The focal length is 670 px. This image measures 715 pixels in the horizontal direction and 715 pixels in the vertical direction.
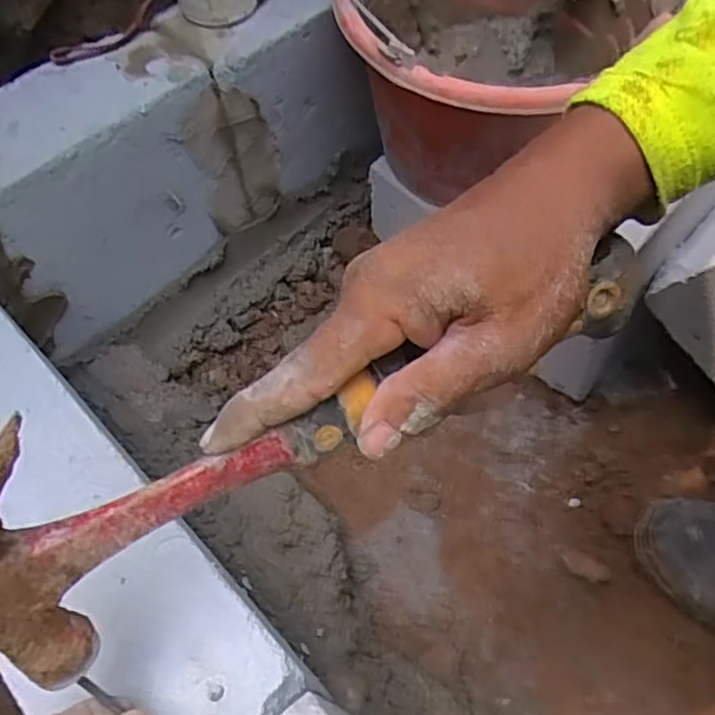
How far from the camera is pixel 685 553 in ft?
1.635

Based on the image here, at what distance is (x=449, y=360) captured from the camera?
8.95 inches

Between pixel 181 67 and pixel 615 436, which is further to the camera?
pixel 615 436

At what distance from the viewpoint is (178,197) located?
22.24 inches

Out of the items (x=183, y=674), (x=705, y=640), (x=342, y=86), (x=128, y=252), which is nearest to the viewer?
(x=183, y=674)

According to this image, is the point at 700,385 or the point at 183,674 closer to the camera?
the point at 183,674

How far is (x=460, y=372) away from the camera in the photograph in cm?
22.6

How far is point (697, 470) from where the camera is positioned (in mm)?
586

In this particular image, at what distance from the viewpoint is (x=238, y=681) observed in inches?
11.45

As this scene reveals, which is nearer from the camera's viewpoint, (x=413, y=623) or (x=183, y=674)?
(x=183, y=674)

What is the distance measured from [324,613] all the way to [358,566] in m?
0.077

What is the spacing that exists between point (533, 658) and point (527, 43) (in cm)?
51.1

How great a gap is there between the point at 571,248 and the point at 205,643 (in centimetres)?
22.9

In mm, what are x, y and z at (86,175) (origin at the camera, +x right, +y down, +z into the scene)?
(-198, -133, 490)

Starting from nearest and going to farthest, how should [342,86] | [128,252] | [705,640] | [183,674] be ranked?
[183,674] < [705,640] < [128,252] < [342,86]

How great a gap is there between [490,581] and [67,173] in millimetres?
450

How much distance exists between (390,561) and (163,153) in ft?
1.235

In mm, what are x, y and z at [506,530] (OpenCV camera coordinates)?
(126, 147, 565)

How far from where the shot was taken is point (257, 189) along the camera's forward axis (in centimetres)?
62.6

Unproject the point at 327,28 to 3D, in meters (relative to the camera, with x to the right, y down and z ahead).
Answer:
(-0.025, -0.276, 0.564)

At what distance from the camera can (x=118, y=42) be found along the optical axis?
0.530m

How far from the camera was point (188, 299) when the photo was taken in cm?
63.3

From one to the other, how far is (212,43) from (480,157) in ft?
0.746
